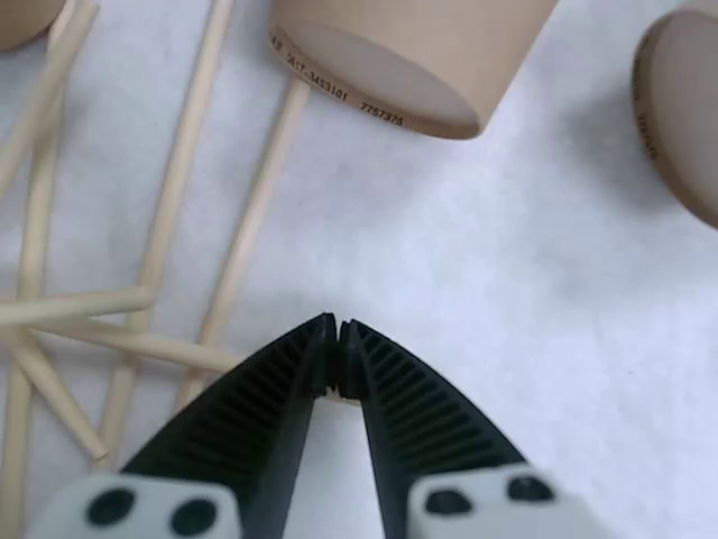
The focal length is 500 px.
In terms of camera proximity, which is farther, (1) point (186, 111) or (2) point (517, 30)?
(1) point (186, 111)

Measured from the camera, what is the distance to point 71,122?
0.145 m

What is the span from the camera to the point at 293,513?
13.6 centimetres

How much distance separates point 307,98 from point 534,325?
90 mm

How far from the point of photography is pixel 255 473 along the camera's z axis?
0.267 ft

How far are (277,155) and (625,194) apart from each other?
9.7cm

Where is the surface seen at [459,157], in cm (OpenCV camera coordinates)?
(2.5, -3.1, 14.2)

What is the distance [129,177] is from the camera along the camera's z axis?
0.469 ft

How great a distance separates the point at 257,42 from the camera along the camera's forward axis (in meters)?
0.146

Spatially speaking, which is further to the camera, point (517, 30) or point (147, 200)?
point (147, 200)

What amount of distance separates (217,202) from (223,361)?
4.4 cm

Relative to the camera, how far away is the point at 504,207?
0.140 metres

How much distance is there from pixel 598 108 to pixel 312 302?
0.097 metres

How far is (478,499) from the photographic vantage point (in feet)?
0.240

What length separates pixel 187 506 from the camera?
0.070 meters

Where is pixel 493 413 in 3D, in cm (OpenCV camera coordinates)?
(3.3, 3.9, 13.7)

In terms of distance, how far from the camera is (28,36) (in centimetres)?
14.6

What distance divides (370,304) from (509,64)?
70 millimetres

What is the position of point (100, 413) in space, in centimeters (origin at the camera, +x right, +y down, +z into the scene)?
(-7.2, 3.9, 13.6)

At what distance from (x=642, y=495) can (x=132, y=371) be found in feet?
0.450

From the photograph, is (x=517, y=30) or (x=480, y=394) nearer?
(x=517, y=30)
